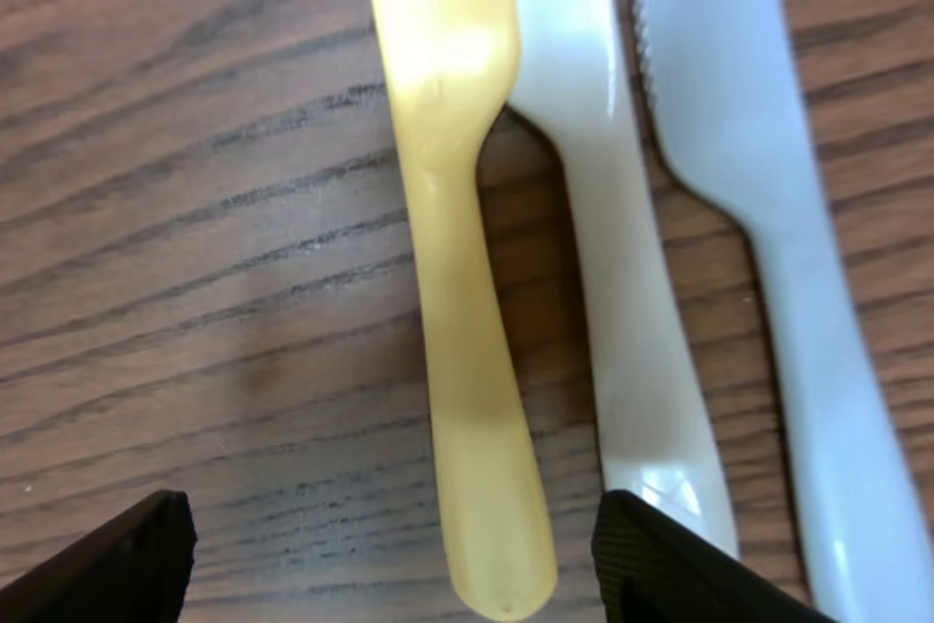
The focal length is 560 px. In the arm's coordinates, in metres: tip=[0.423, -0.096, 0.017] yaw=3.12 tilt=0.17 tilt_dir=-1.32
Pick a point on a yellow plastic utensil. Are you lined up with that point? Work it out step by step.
Yellow plastic utensil: at (469, 348)
Going straight down, the gripper lands at: (390, 447)
Error right in the picture ≈ 0.014 m
Error up in the picture ≈ 0.023 m
Picture right, in the arm's axes = (cos(yaw), sin(yaw)) = (cos(3.12), sin(3.12)) = (-1.000, 0.022)
Picture up, in the arm's axes = (-sin(yaw), cos(yaw)) = (-0.022, -1.000)
Move = error right * picture right + error up * picture up = 0.014 * (-1.000, 0.022) + 0.023 * (-0.022, -1.000) = (-0.015, -0.023) m
New position = tip + move = (0.423, -0.096) + (-0.015, -0.023) = (0.408, -0.119) m
Distance to move = sqrt((-0.015)^2 + (-0.023)^2) = 0.027 m
Lined up (within 0.02 m)? 0.027 >= 0.02, so no
